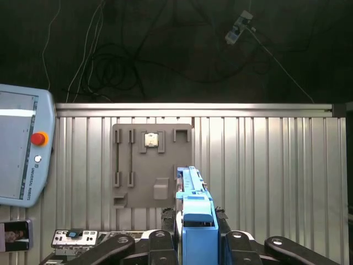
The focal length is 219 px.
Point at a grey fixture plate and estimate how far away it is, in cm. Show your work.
Pixel: (169, 157)
Edges: (151, 124), (151, 207)
Apparent size = 207 - 124 = 83 px
True size ~ 21.6 cm
Depth = focal length * true size / apparent size = 219 * 21.6 / 83 = 57.0 cm
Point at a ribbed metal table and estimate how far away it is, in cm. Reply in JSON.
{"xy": [265, 166], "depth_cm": 58.1}
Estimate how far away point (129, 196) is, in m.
0.56
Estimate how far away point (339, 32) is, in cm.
141.6
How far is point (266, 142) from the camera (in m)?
0.58
